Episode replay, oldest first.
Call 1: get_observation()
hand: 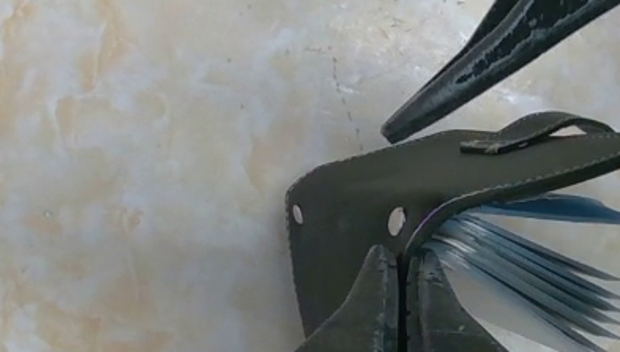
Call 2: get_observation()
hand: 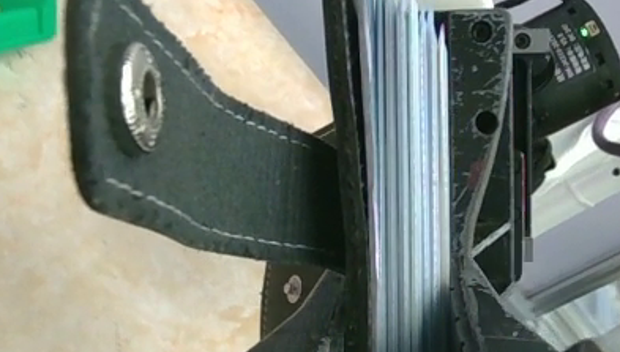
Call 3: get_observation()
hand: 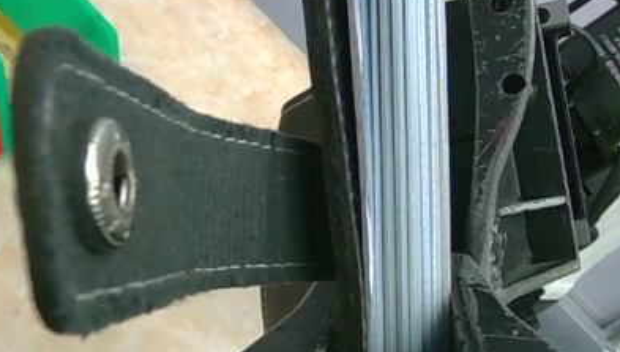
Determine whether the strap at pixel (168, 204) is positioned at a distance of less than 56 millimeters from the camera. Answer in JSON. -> {"estimate": false}
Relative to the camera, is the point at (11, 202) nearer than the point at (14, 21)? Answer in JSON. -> {"estimate": true}
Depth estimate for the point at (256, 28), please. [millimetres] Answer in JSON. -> {"estimate_mm": 869}
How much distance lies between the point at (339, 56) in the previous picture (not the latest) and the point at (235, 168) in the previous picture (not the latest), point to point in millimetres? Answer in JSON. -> {"estimate_mm": 30}
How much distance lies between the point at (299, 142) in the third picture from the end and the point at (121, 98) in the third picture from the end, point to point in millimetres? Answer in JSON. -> {"estimate_mm": 66}
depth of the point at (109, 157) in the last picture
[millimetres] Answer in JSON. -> {"estimate_mm": 67}
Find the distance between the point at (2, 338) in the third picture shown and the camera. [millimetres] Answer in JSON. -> {"estimate_mm": 458}
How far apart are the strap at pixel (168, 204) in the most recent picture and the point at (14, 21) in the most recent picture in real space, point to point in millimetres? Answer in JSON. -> {"estimate_mm": 593}
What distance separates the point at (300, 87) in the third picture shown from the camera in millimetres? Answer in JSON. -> {"estimate_mm": 850}
